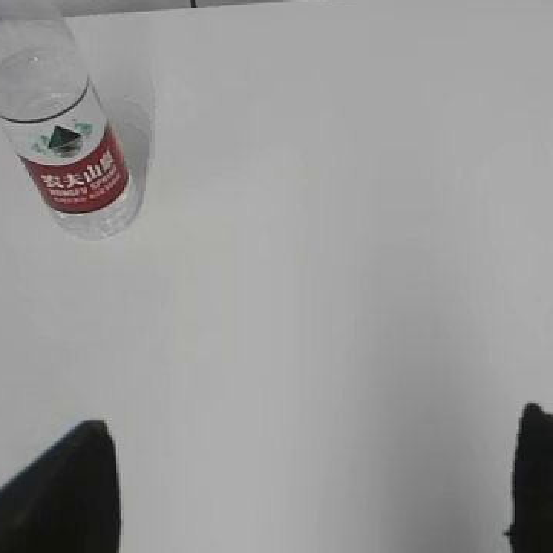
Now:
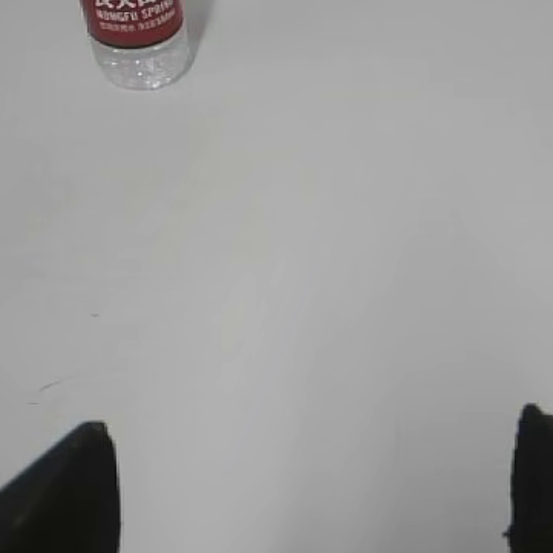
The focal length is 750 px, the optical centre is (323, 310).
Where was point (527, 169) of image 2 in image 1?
[456, 279]
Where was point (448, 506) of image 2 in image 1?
out of view
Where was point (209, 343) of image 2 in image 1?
[199, 500]
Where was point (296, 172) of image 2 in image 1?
[253, 310]
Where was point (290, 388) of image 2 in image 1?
[275, 534]
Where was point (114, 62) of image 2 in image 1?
[71, 223]
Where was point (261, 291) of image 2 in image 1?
[237, 440]
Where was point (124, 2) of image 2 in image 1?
[74, 182]
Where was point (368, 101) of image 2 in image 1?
[308, 223]
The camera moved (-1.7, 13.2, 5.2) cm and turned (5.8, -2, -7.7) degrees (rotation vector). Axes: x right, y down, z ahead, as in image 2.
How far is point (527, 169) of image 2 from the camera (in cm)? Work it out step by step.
In image 1: (456, 279)
Lens distortion: small
With the camera's turn undone = (456, 279) rotated by (-5.8, 2, 7.7) degrees = (481, 375)
Parallax in y = 375 − 169 = 206 px
Pixels from centre = 375 − 310 = 65 px
Depth = (focal length × move down − pixels from centre × move ahead) / parallax = (750 × 13.2 − 65 × 5.2) / 206 = (9900 − 338) / 206 = 9562 / 206 = 46.4 cm
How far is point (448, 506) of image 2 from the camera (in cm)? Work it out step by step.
In image 1: out of view, so can't triangulate
Estimated depth ≈ 34.0 cm
